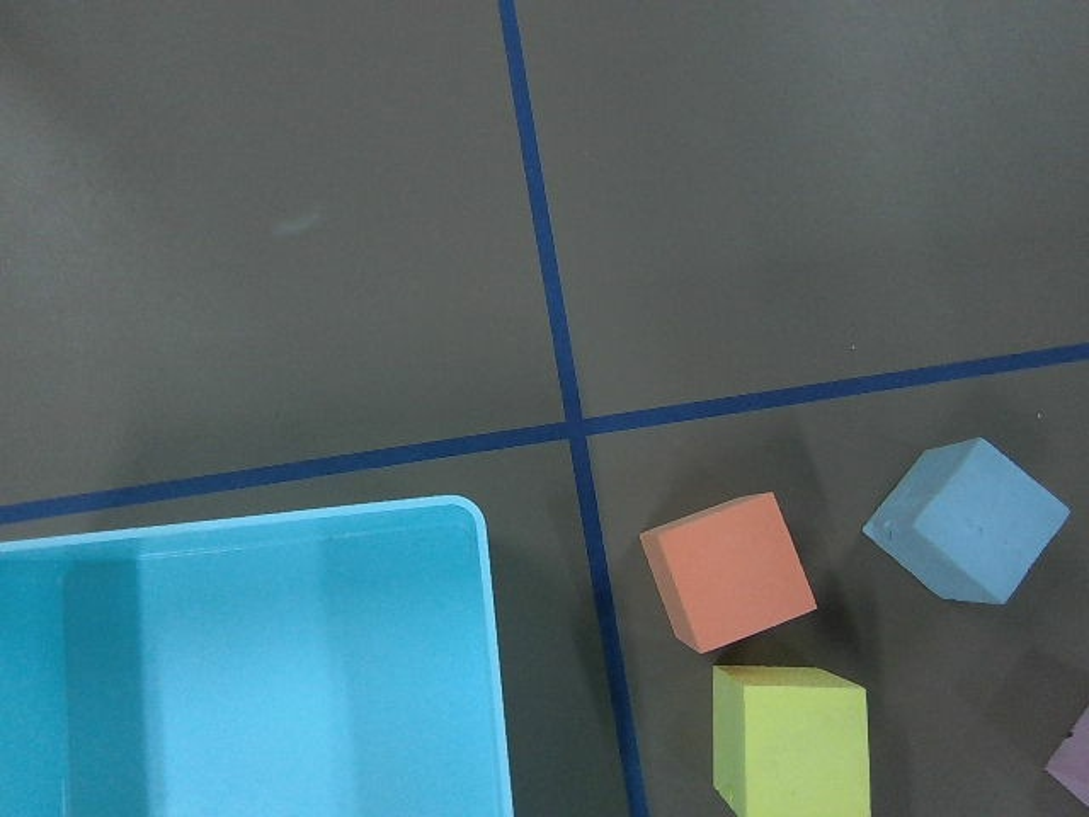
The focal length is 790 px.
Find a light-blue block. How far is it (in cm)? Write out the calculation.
Location: (965, 519)
Endpoints: (907, 472), (1026, 571)
Size in the image = √((1026 − 907)² + (571 − 472)²) = 155 px
Actual size ≈ 7.7 cm
Distance = focal length × actual size / size in the image = 790 × 7.7 / 155 = 39.2 cm
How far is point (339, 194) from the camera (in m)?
0.462
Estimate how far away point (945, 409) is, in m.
0.462
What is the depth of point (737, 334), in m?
0.462
